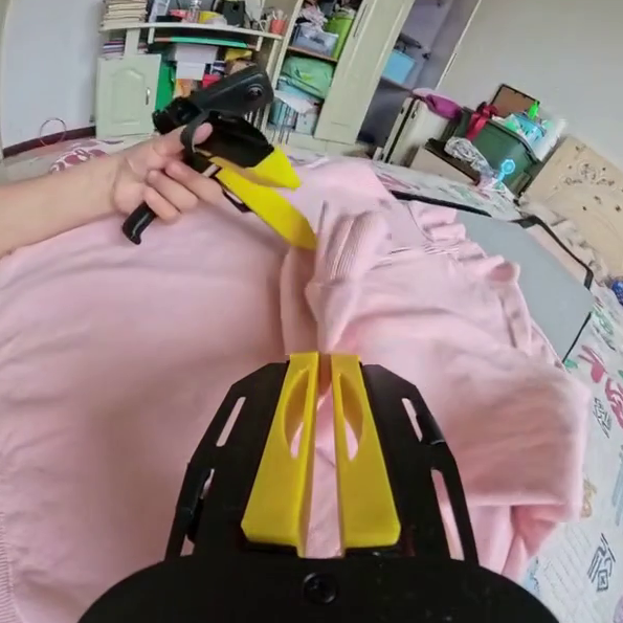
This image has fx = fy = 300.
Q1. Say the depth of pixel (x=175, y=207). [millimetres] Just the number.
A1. 301

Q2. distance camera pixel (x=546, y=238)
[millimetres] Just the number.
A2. 1303

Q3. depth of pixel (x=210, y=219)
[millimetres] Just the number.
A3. 379

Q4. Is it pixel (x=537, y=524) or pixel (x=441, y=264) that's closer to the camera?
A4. pixel (x=537, y=524)

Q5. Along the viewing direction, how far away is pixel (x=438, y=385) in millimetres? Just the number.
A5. 263

